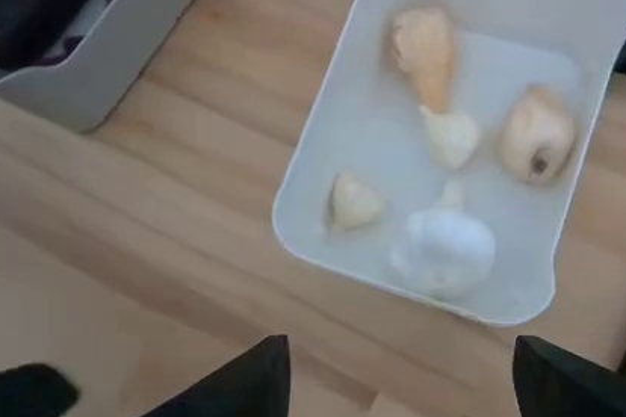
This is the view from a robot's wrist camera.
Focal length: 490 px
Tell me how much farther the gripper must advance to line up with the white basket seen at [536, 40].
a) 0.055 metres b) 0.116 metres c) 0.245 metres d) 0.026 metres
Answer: c) 0.245 metres
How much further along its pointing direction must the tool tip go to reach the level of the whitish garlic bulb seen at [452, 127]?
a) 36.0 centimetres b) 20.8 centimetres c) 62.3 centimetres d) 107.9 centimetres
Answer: b) 20.8 centimetres
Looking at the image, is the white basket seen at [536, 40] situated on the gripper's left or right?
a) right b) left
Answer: a) right
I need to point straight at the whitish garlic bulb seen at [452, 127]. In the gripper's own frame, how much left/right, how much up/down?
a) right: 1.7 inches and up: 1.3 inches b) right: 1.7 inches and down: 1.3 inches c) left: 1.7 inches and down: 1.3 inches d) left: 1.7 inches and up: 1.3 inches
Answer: a) right: 1.7 inches and up: 1.3 inches
